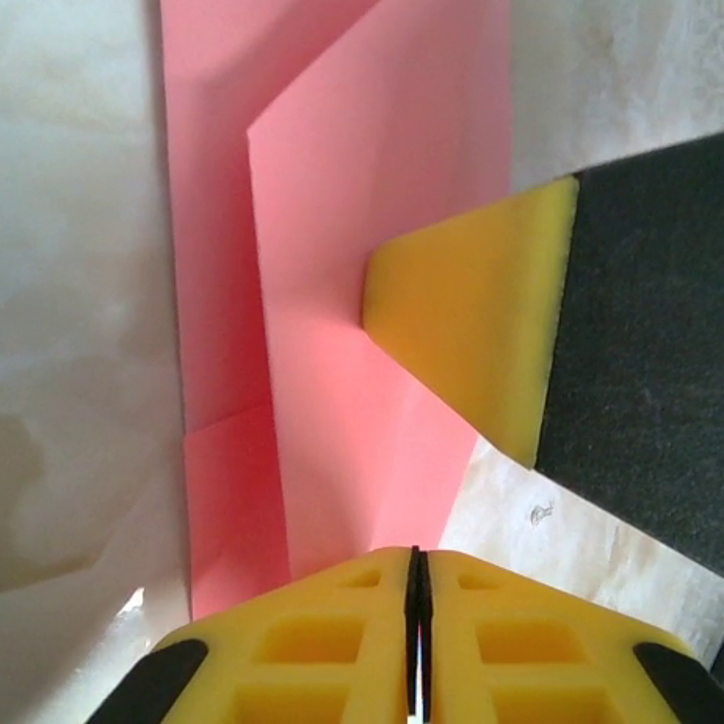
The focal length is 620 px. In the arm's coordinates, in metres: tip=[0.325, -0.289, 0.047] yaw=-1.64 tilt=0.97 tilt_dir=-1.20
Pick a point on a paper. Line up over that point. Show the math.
Paper: pixel (380, 66)
Where the gripper would land: (286, 530)
Error right in the image: about 0.023 m
Error up in the image: about 0.088 m
Image right, in the arm's axes = (cos(yaw), sin(yaw)) = (cos(-1.64), sin(-1.64)) = (-0.069, -0.998)
Image up, in the arm's axes = (-sin(yaw), cos(yaw)) = (0.998, -0.069)
Move = error right * image right + error up * image up = 0.023 * (-0.069, -0.998) + 0.088 * (0.998, -0.069) = (0.086, -0.029) m
New position = tip + move = (0.325, -0.289) + (0.086, -0.029) = (0.411, -0.318) m
Length of the move = sqrt(0.086^2 + (-0.029)^2) = 0.091 m
Lined up already (within 0.02 m)? 0.091 >= 0.02, so no
